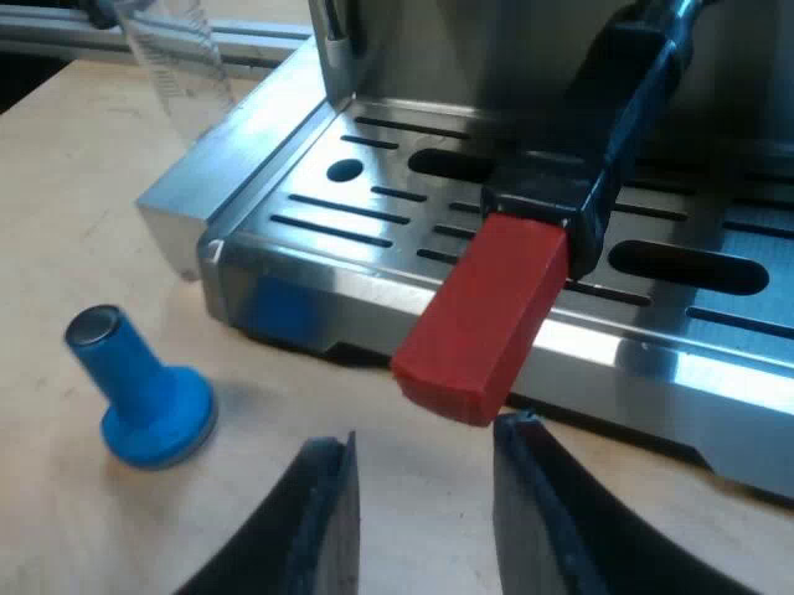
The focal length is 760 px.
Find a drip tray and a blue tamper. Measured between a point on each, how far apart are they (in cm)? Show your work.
Drip tray: pixel (372, 210), depth ≈ 34.2 cm
Blue tamper: pixel (137, 391), depth ≈ 32.0 cm
Offset in the image plane ≈ 12.6 cm
Depth offset = 34.2 − 32.0 = 2.2 cm
Distance = √(offset in the image plane² + depth offset²) = √(12.6² + 2.2²) = 12.8 cm
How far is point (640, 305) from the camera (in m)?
0.275
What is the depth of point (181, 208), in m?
0.382
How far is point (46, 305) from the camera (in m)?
0.434
